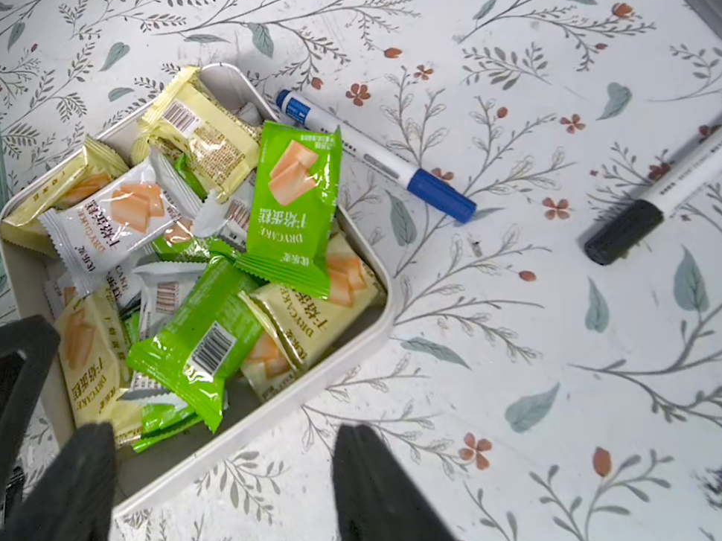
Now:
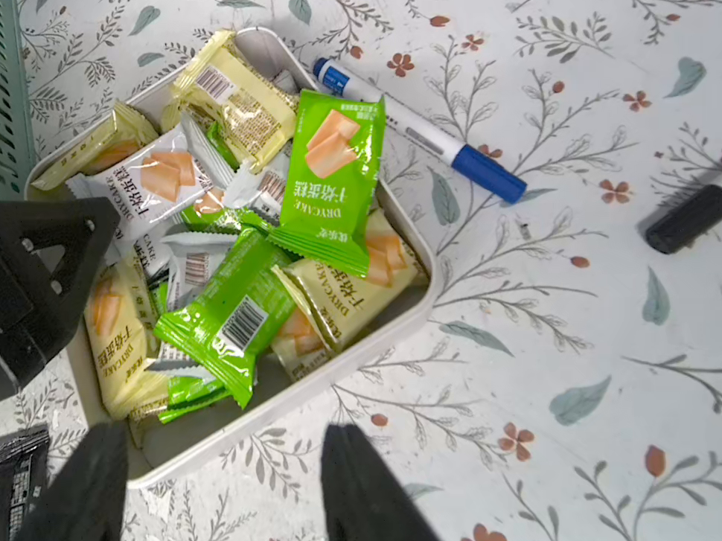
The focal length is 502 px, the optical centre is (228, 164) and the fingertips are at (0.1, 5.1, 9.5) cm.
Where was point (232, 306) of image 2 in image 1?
[201, 332]
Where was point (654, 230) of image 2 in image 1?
[592, 243]
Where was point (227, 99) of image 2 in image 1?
[193, 132]
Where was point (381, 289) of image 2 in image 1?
[343, 310]
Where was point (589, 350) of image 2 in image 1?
[538, 359]
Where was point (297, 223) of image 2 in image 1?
[262, 249]
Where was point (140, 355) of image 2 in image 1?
[113, 385]
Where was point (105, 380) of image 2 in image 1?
[79, 413]
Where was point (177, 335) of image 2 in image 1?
[149, 363]
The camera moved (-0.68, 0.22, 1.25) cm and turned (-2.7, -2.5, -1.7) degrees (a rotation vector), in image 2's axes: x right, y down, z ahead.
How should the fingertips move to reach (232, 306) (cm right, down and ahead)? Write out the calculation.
Match in image 1: (201, 332)
Lens distortion: small
With the camera's turn undone = (201, 332) rotated by (2.7, 2.5, 1.7) degrees = (219, 305)
Disparity in x = 219 - 232 = -13 px
Pixels from centre = 219 - 228 = -9 px
Depth = (focal length · move right - pixels from centre · move ahead) / disparity = (502 · (-0.68) - (-9) · 1.25) / (-13) = (-341.36 - (-11.25)) / (-13) = -330.11 / (-13) = 25.4 cm
Right of the camera ≈ 0.2 cm
Down from the camera ≈ 6.7 cm
Offset = (right, down, depth) - fingertips = (0.2, 6.7, 25.4) - (0.1, 5.1, 9.5) = (0.1, 1.6, 15.9) cm
Between the fingers? no
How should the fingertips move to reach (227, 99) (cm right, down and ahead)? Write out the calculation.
Match in image 1: (193, 132)
Lens distortion: small
With the camera's turn undone = (193, 132) rotated by (2.7, 2.5, 1.7) degrees = (216, 108)
Disparity in x = 216 - 227 = -11 px
Pixels from centre = 216 - 228 = -12 px
Depth = (focal length · move right - pixels from centre · move ahead) / disparity = (502 · (-0.68) - (-12) · 1.25) / (-11) = (-341.36 - (-15)) / (-11) = -326.36 / (-11) = 29.7 cm
Right of the camera ≈ -0.1 cm
Down from the camera ≈ -3.6 cm
Offset = (right, down, depth) - fingertips = (-0.1, -3.6, 29.7) - (0.1, 5.1, 9.5) = (-0.2, -8.7, 20.2) cm
Between the fingers? no
